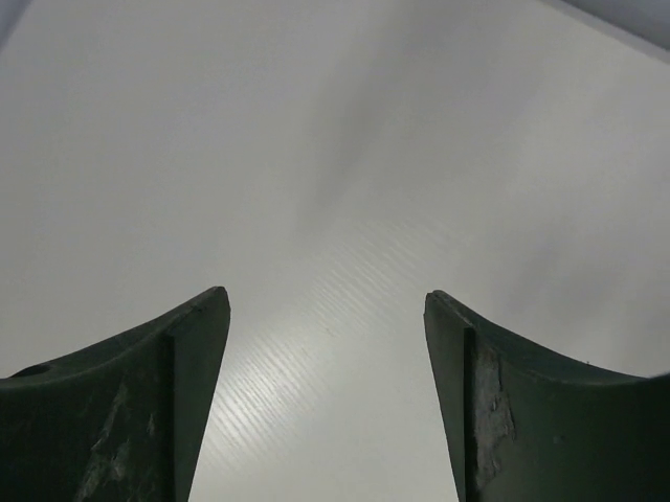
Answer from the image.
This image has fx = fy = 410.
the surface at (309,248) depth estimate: 11.2 in.
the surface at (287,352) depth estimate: 11.1 in.
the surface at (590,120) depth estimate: 9.2 in.
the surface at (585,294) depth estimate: 8.9 in.
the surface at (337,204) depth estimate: 11.1 in.
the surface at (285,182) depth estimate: 11.7 in.
